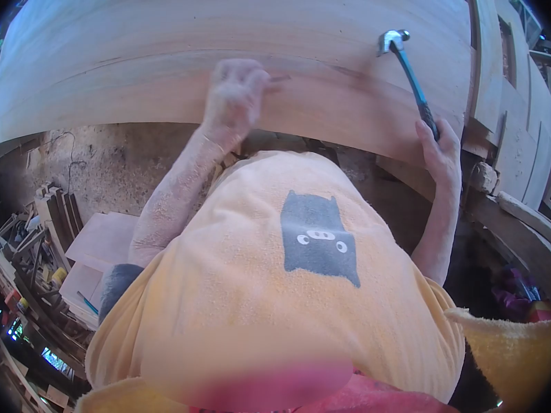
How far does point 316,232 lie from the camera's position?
7.68 inches

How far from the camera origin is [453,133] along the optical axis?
9.91 inches

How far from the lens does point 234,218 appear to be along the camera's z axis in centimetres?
21.5

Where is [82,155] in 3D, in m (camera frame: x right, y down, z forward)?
(-1.615, -0.434, 1.176)

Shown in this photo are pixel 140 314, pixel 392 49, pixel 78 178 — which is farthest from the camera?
pixel 78 178

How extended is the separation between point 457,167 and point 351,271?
28.5 cm

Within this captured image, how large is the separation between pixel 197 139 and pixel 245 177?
4.29 inches

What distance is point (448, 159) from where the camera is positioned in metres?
0.261

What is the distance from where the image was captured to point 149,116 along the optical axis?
0.323 metres

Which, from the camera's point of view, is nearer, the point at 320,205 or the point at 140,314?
the point at 140,314

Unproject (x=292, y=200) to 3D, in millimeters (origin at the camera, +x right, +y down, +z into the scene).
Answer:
(19, -7, 233)

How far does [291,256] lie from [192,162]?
8.56 inches

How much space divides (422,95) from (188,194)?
1.415ft

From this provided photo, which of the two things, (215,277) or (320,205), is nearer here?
(215,277)

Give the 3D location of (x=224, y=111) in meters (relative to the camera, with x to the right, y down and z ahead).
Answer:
(-0.071, -0.133, 0.270)

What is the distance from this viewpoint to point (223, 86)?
25.7cm

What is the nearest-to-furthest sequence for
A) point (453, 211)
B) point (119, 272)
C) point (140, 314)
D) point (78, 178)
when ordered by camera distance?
point (140, 314) < point (119, 272) < point (453, 211) < point (78, 178)

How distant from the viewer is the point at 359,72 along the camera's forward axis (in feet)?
0.955

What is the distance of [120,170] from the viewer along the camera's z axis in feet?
4.107

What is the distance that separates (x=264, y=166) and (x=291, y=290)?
0.584 ft

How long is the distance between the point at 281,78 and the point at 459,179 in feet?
1.147

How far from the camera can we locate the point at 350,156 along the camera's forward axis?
4.339 feet

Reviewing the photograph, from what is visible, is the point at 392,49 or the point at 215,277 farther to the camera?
the point at 392,49
